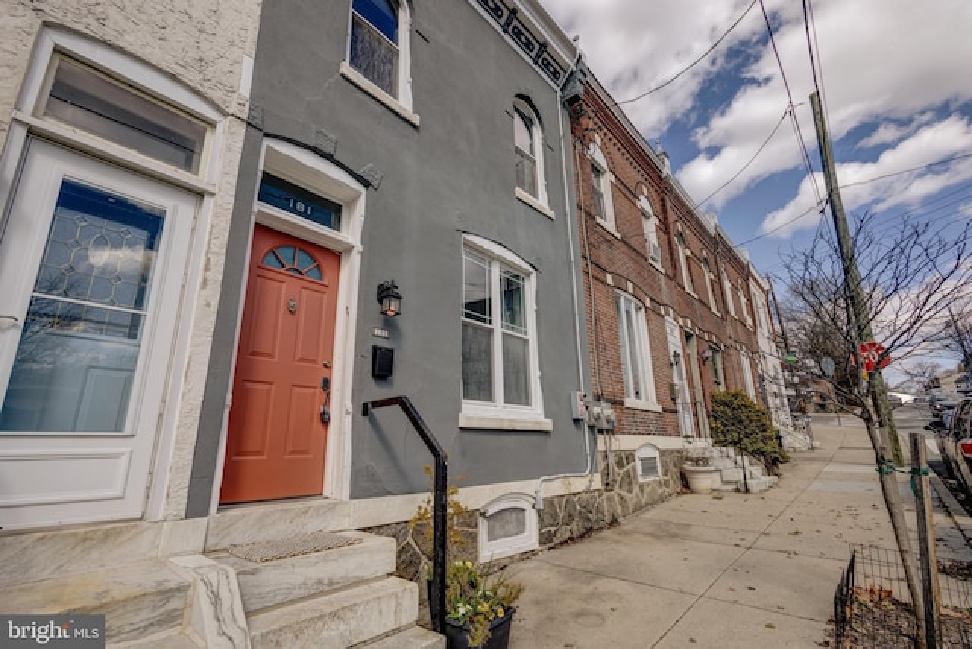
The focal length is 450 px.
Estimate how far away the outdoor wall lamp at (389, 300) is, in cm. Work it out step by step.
Edges: (389, 280), (389, 317)
Actual size: about 35.5 cm
Size in the image = 317 - 280 = 37 px
Depth = focal length * actual size / size in the image = 450 * 35.5 / 37 = 431.8 cm
